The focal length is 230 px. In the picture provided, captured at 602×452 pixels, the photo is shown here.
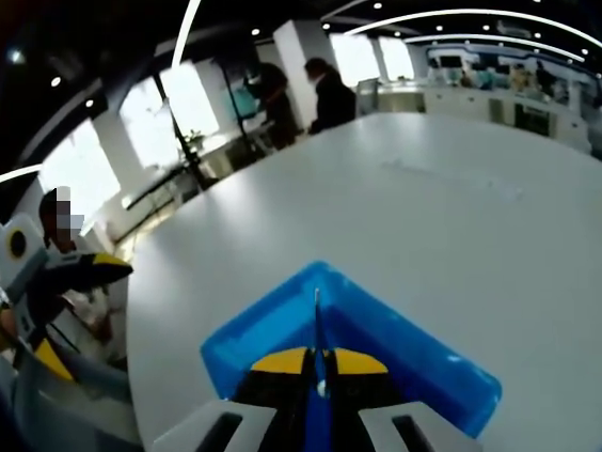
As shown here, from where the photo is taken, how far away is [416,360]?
4.59 inches

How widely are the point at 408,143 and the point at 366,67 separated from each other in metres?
5.028

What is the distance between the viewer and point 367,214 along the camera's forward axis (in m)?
0.316

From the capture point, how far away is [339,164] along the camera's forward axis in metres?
0.518

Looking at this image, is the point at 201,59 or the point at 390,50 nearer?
the point at 201,59

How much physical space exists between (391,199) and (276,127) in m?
2.168

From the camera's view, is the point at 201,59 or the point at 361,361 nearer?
the point at 361,361

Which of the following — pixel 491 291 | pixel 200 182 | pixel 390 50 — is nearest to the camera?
pixel 491 291

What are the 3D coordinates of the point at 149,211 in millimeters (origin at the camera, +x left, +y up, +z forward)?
(2666, 293, 3341)

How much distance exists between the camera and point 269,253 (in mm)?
311

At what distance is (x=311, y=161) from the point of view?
591 millimetres

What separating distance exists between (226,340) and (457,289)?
0.690 feet

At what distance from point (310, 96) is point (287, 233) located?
12.245 feet

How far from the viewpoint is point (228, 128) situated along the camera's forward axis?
142.59 inches

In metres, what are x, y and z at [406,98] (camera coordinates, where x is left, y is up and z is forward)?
(-1.382, 1.757, 2.483)

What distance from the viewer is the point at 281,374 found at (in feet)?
0.238

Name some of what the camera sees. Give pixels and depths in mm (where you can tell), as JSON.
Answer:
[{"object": "container", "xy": [428, 362], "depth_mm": 107}, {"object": "thin tweezers", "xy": [316, 322]}]

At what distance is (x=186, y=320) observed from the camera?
24.9 cm
